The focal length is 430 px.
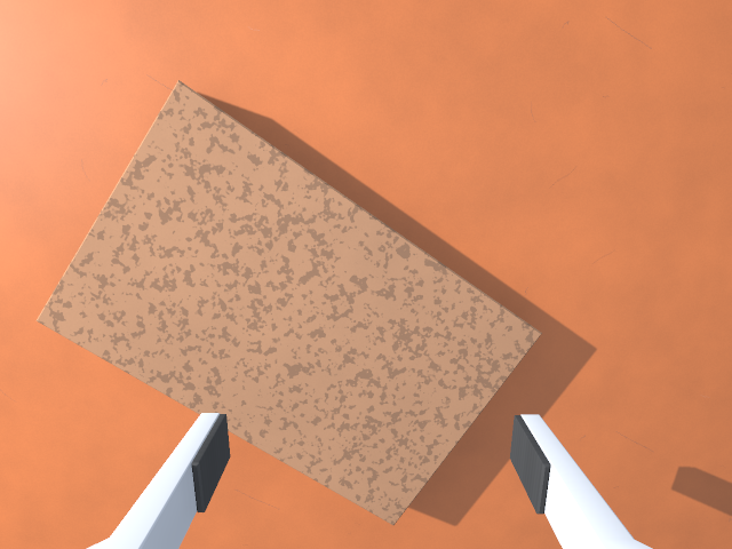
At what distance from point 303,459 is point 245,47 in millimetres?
207

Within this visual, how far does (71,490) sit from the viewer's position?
9.42 inches

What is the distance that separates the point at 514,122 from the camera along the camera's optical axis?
0.22 meters

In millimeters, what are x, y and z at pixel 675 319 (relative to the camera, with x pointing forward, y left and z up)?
(240, -174, -25)

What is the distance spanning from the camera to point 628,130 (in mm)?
219

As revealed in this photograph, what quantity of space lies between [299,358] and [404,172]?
4.25 inches

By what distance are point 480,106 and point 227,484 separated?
9.77 inches

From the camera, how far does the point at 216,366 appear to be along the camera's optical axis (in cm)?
20.9

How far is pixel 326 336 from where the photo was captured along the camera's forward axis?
0.687 feet

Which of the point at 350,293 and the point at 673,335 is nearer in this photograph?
the point at 350,293

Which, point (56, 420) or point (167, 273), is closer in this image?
point (167, 273)

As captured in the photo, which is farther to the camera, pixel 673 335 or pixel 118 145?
pixel 673 335

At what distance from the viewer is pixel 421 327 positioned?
21.1cm

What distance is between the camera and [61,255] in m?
0.22

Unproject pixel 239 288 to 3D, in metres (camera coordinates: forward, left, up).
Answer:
(0.203, 0.060, -0.007)

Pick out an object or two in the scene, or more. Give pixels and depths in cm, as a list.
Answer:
- box (284,310): 20.6 cm

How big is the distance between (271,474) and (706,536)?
0.27m

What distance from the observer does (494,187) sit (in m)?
0.22
